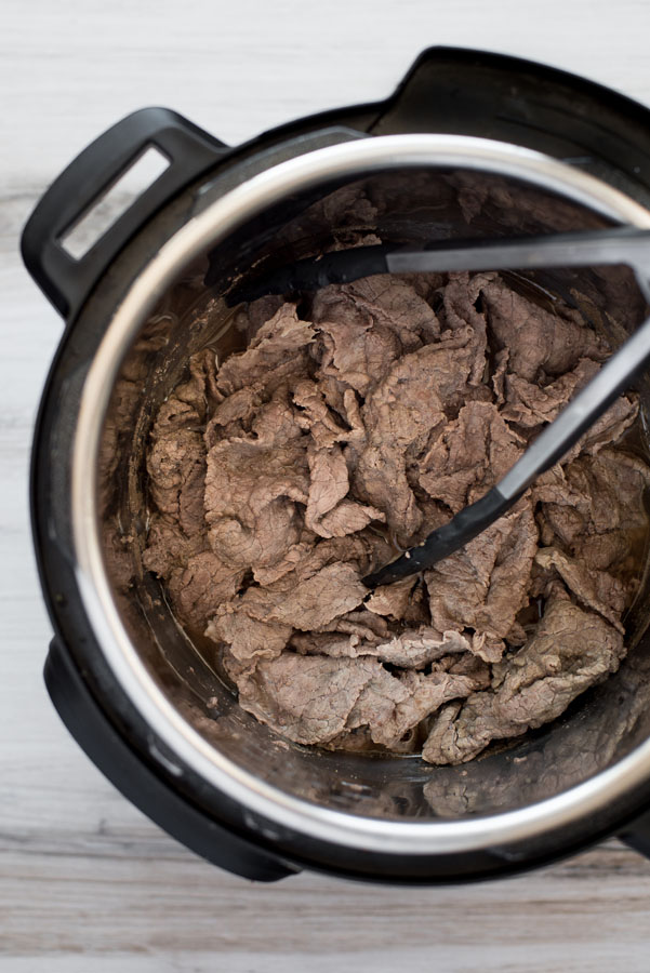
Teleop here, how wide is the cooked beef at column 373, row 491 so I can set the jaws? ~205 millimeters
Decide: the pot handle at column 94, row 184 or the black plastic handle at column 148, row 780, larger in actual size. the black plastic handle
Give me the longest visible dimension of the beef slice at column 530, row 683. ~91 millimeters
Is the pot handle at column 94, row 184 or the beef slice at column 530, row 683 the nearer one? the pot handle
